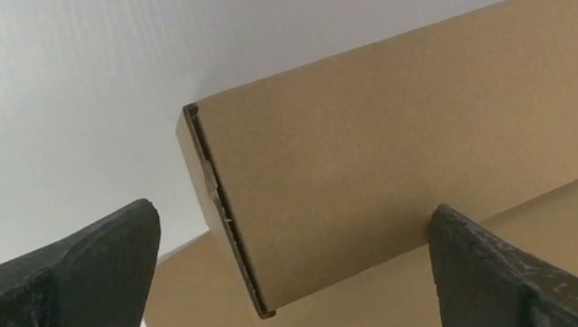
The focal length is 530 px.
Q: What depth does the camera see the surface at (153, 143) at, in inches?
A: Depth: 12.1 in.
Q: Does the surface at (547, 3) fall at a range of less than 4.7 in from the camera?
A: no
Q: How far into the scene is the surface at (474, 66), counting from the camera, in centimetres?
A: Its depth is about 14.8 cm.
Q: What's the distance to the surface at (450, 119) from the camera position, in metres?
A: Around 0.146 m.
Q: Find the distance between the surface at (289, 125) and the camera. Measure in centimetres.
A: The depth is 13.8 cm.
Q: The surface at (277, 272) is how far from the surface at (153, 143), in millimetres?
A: Estimated: 190 mm.
